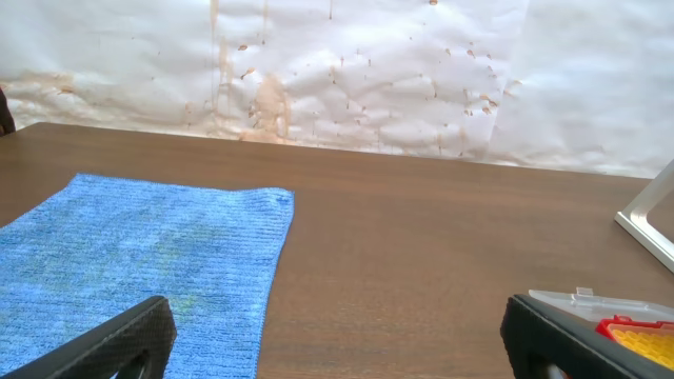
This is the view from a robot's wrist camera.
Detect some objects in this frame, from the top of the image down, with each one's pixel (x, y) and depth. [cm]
- silver metal stand: [633, 218], 46.1 cm
- blue towel: [97, 248], 34.5 cm
- clear plastic case: [583, 303], 33.6 cm

